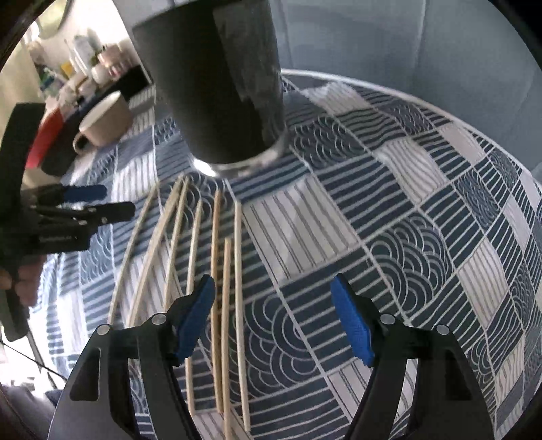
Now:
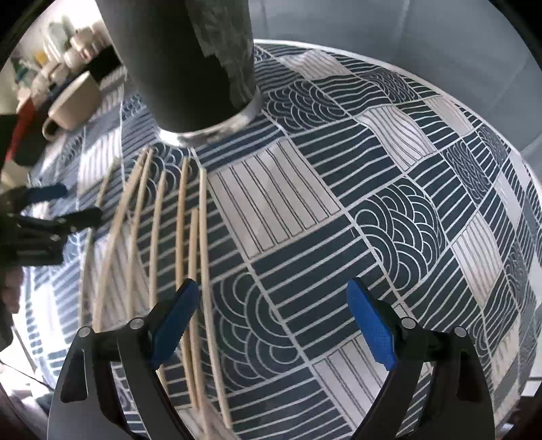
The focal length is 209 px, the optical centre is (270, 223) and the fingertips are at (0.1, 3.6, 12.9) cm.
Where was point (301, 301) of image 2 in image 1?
[320, 321]
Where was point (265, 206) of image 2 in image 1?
[293, 237]
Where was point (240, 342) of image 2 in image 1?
[265, 354]
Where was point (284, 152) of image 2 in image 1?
[310, 188]
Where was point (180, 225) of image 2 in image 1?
[216, 250]
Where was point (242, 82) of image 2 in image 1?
[273, 122]
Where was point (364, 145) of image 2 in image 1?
[381, 181]
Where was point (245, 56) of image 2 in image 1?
[275, 98]
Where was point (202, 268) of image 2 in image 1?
[236, 289]
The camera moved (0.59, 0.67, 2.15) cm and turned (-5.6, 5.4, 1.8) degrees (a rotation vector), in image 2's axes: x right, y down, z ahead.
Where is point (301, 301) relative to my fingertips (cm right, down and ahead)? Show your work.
In image 1: (320, 321)
Lens distortion: too large to triangulate
Estimated depth ≈ 11.9 cm
Right of the camera ≈ 1.9 cm
Down from the camera ≈ 4.7 cm
From the fingertips = (right, down, depth) − fingertips = (1.9, 4.7, 11.9) − (0.1, 3.6, 12.9) = (1.8, 1.1, -1.0) cm
Would the fingertips close on that exact spot? yes
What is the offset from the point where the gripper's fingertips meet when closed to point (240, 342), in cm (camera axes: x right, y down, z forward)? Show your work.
In image 1: (265, 354)
Lens distortion: too large to triangulate
Estimated depth ≈ 11.2 cm
Right of the camera ≈ -1.9 cm
Down from the camera ≈ 7.3 cm
From the fingertips = (right, down, depth) − fingertips = (-1.9, 7.3, 11.2) − (0.1, 3.6, 12.9) = (-2.0, 3.7, -1.7) cm
Would the fingertips close on that exact spot? no
